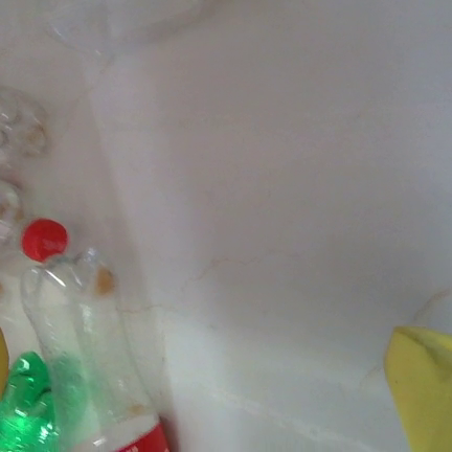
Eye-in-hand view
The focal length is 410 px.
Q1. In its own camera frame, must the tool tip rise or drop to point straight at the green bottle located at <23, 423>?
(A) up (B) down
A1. B

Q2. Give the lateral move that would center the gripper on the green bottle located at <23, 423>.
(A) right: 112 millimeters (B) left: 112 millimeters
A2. B

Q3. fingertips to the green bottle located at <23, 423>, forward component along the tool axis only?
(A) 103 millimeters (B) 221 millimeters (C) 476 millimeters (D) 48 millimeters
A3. A

